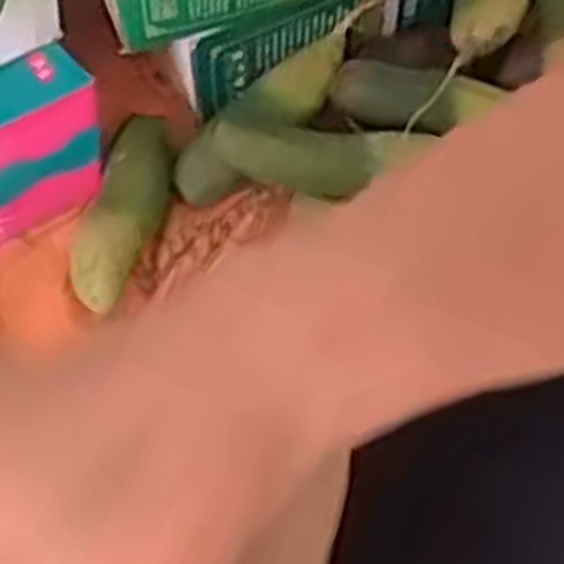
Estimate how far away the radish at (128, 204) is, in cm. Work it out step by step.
Edge pixels: (164, 120), (86, 309)
Physical size ≈ 17.2 cm
Apparent size = √((164 − 86)² + (309 − 120)²) = 204 px
Focal length ≈ 1060 px
Distance = focal length × physical size ÷ apparent size = 1060 × 17.2 ÷ 204 = 89.4 cm
